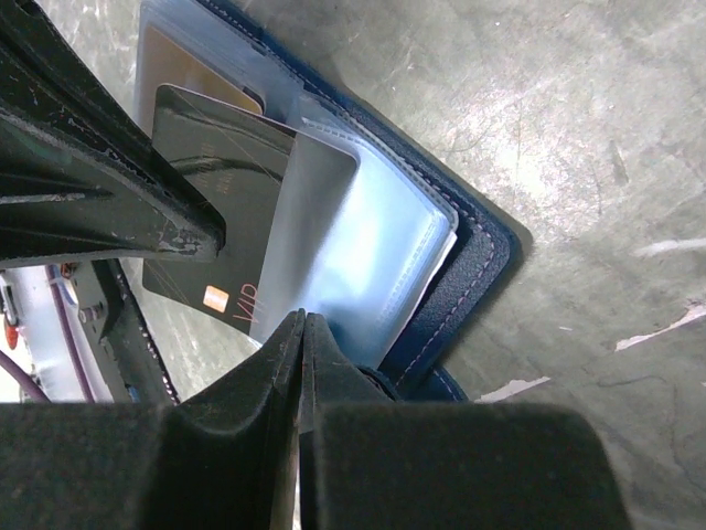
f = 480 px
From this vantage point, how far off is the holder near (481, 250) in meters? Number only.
0.108

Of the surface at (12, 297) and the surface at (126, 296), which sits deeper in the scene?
surface at (12, 297)

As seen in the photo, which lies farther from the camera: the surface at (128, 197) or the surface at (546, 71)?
surface at (128, 197)

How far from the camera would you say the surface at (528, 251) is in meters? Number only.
0.102

